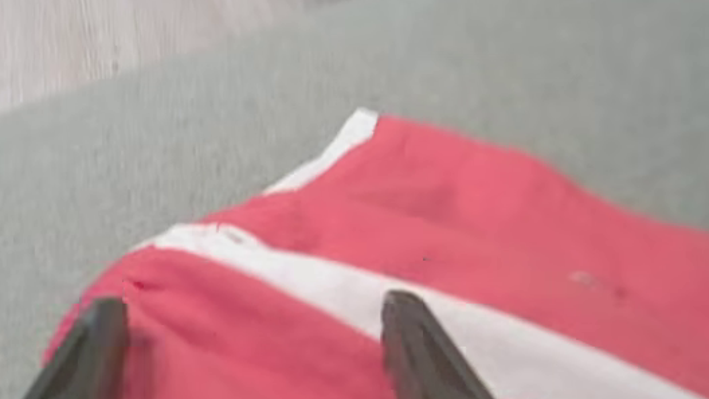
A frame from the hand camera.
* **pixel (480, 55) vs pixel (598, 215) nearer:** Pixel (598, 215).
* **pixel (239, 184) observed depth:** 25.8 cm.
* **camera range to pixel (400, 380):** 9.1 cm.
